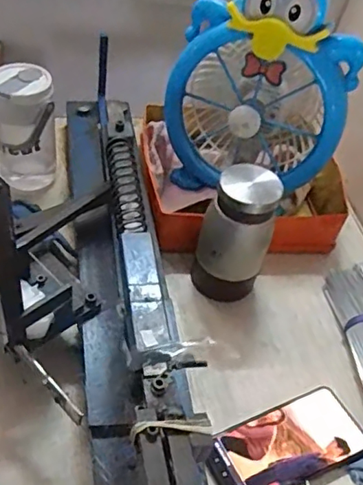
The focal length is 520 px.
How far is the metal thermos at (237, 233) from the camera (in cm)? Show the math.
Edges: (255, 164), (216, 301)
Real size across the line of sight ≈ 16.3 cm
Apparent size = √((255 - 216)² + (301 - 164)²) = 142 px
Depth = focal length · real size / apparent size = 520 · 16.3 / 142 = 59.7 cm
